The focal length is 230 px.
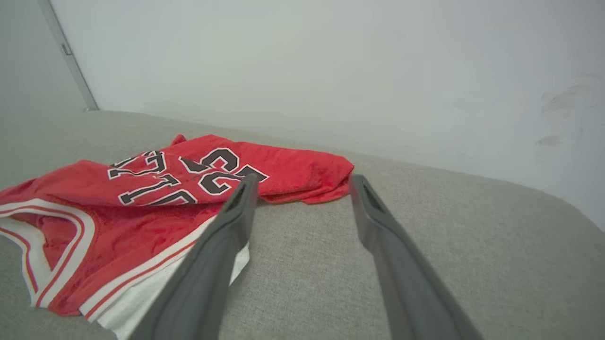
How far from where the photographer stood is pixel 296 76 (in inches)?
22.65

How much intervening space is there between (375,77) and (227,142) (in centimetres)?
37.0

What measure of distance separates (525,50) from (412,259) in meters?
0.587

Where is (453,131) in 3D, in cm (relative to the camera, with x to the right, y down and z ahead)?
(35.7, -8.5, 53.6)

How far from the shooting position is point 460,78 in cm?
47.7

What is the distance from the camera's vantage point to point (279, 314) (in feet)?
0.639

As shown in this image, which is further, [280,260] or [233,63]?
[233,63]

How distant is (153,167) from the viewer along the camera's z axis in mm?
274

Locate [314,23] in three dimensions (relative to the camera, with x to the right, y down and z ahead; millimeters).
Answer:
(29, -317, 501)

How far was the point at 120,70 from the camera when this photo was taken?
2.410 ft

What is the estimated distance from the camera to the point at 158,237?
24.4 cm

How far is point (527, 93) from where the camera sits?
453 millimetres

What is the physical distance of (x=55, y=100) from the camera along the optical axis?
2.445 feet

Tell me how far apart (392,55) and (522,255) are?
1.385 ft

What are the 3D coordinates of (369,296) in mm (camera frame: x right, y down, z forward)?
(62, 119, 210)

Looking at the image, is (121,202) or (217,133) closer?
(121,202)

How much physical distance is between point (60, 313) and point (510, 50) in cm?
74.9

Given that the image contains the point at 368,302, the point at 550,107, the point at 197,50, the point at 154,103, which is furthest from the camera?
the point at 154,103

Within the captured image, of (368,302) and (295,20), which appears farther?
(295,20)

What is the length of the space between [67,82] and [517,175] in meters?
1.404

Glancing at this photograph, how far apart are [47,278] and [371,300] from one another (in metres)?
0.300

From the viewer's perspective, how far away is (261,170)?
32.2 centimetres

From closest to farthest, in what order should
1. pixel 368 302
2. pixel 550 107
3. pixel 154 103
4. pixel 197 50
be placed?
pixel 368 302
pixel 550 107
pixel 197 50
pixel 154 103
